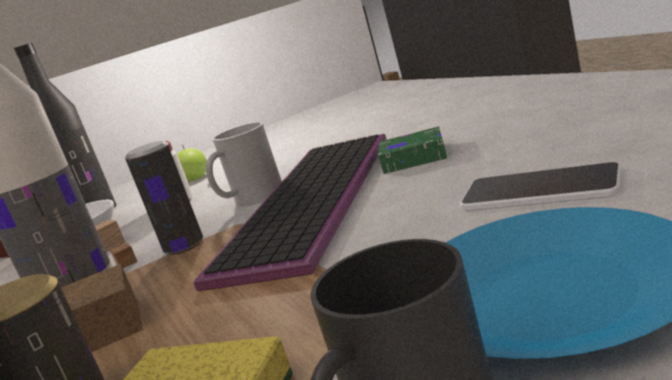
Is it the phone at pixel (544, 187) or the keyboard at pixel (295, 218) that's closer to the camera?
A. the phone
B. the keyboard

A

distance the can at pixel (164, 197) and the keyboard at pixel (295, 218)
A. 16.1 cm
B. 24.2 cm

A

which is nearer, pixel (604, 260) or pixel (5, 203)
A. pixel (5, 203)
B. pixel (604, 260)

B

